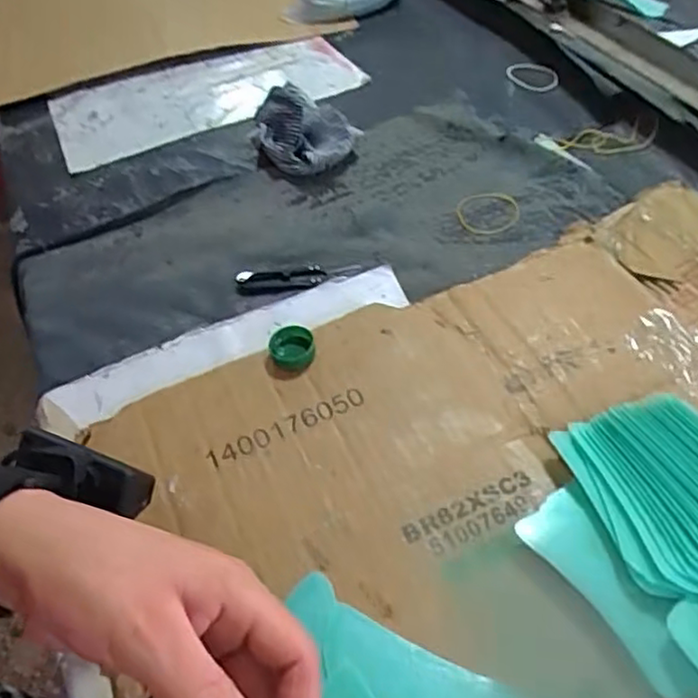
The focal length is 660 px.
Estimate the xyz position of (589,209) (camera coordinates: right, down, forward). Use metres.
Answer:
(0.204, -0.118, 0.561)

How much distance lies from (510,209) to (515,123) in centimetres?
13.3

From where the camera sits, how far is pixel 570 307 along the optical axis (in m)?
0.476

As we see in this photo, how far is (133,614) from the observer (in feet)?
0.794

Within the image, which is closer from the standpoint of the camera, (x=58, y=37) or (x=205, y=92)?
(x=205, y=92)

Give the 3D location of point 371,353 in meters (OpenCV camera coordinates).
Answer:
(0.015, 0.003, 0.460)

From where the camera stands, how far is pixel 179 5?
99.6 cm

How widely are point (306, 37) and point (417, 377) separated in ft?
1.815

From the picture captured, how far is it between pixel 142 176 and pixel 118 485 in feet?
1.314

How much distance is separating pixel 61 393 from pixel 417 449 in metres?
0.258

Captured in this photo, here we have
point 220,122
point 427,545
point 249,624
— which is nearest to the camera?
point 249,624

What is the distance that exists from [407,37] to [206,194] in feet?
1.345

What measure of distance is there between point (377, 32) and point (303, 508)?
675 mm

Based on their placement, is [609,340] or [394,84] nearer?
[609,340]

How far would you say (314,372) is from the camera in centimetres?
45.5

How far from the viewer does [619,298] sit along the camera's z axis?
0.478 metres

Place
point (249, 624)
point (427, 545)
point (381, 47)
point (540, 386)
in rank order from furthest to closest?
point (381, 47), point (540, 386), point (427, 545), point (249, 624)

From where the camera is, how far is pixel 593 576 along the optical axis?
0.341 m

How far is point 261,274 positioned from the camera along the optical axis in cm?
53.6

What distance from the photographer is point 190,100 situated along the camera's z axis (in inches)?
28.20

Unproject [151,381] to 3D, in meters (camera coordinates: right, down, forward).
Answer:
(-0.143, 0.023, 0.480)

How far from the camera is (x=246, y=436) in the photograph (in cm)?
42.5

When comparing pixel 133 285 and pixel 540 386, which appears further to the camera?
pixel 133 285
